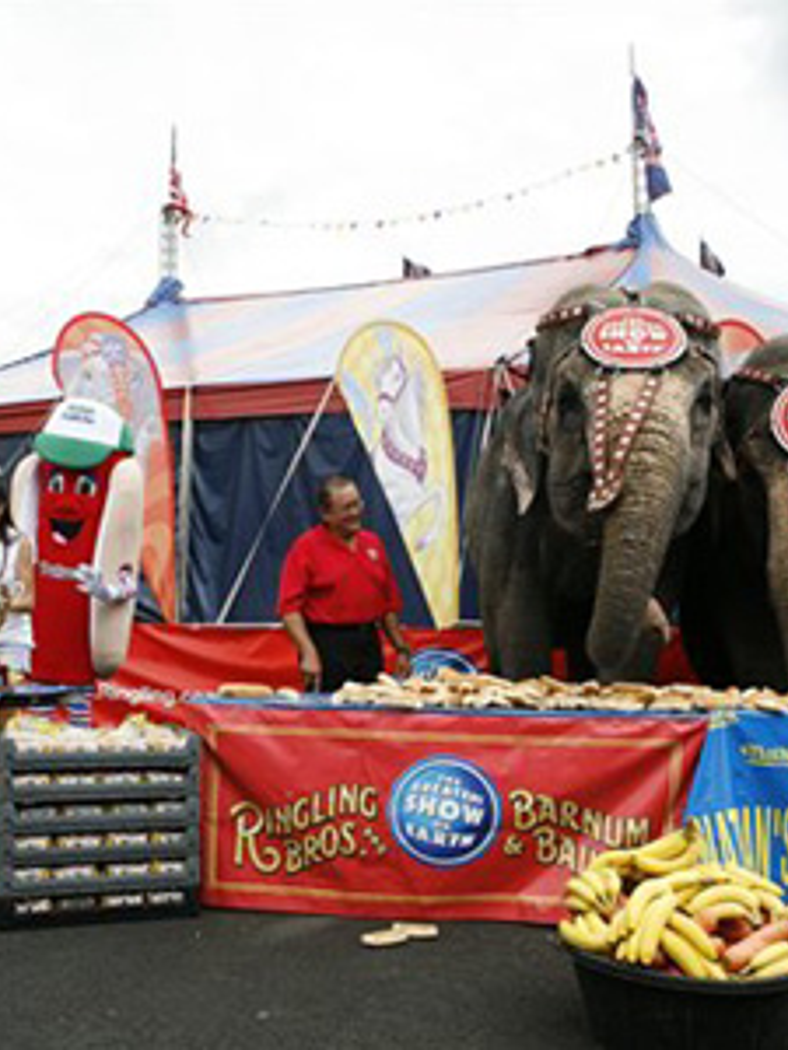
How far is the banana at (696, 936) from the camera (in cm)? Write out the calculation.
Opposite edges: (670, 915), (719, 957)
Actual size: about 15.7 cm
Size in pixels = sqrt((719 - 670)^2 + (957 - 915)^2) = 65 px
Focal length: about 1190 px
Distance = focal length * actual size / size in pixels = 1190 * 15.7 / 65 = 287.4 cm
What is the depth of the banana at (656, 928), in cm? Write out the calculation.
Opposite edges: (663, 893), (646, 966)
Actual size: about 18.1 cm
Size in pixels = sqrt((663 - 646)^2 + (966 - 893)^2) = 75 px
Distance = focal length * actual size / size in pixels = 1190 * 18.1 / 75 = 287.2 cm
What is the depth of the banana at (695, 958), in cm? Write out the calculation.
Opposite edges: (660, 934), (727, 978)
Actual size: about 19.0 cm
Size in pixels = sqrt((727 - 660)^2 + (978 - 934)^2) = 80 px
Distance = focal length * actual size / size in pixels = 1190 * 19.0 / 80 = 282.6 cm
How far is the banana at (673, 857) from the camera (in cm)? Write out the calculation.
Opposite edges: (637, 868), (700, 843)
Actual size: about 19.1 cm
Size in pixels = sqrt((700 - 637)^2 + (868 - 843)^2) = 68 px
Distance = focal length * actual size / size in pixels = 1190 * 19.1 / 68 = 334.2 cm
